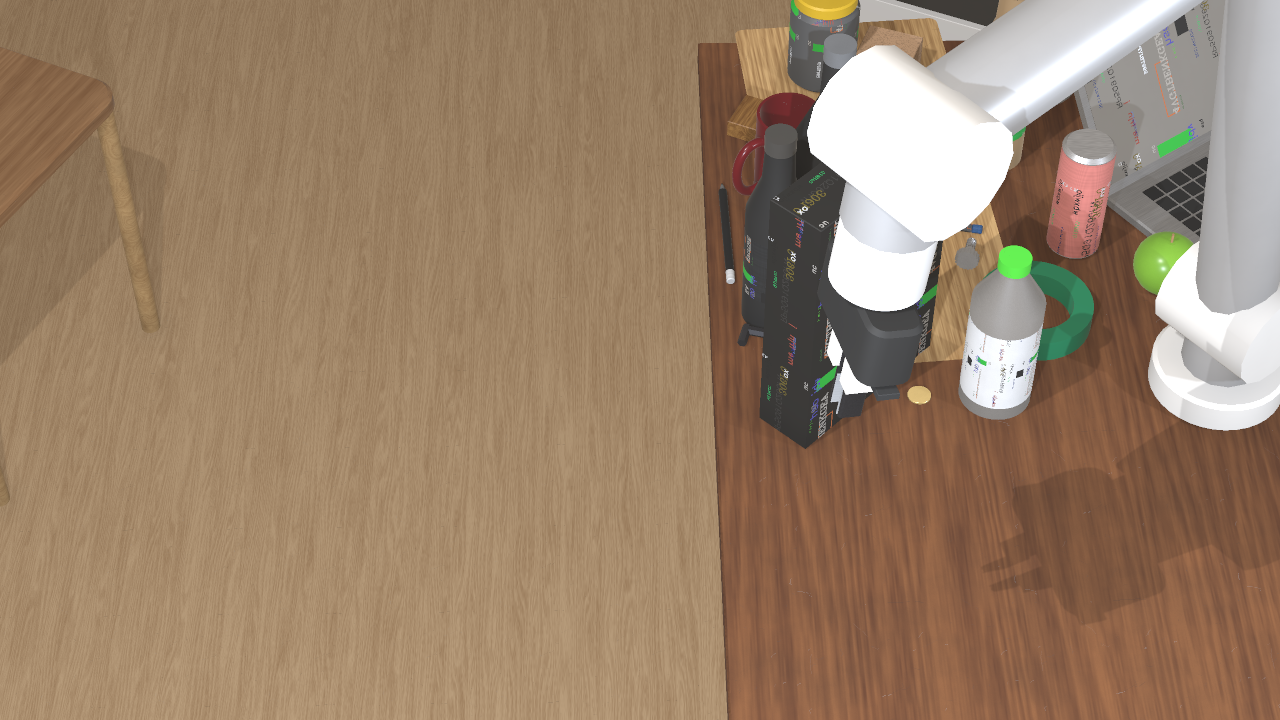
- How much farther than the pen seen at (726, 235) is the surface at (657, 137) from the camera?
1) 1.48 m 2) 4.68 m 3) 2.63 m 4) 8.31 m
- 1
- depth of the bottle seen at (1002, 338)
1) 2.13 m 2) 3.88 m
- 1
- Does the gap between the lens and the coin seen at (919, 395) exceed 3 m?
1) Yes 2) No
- 2
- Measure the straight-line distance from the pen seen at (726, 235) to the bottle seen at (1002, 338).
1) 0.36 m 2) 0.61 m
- 1
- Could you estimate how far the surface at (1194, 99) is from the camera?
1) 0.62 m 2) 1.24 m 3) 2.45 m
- 3
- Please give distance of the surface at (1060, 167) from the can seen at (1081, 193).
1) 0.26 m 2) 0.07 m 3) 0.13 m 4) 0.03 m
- 4
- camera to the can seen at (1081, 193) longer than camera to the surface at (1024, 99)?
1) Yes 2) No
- 1
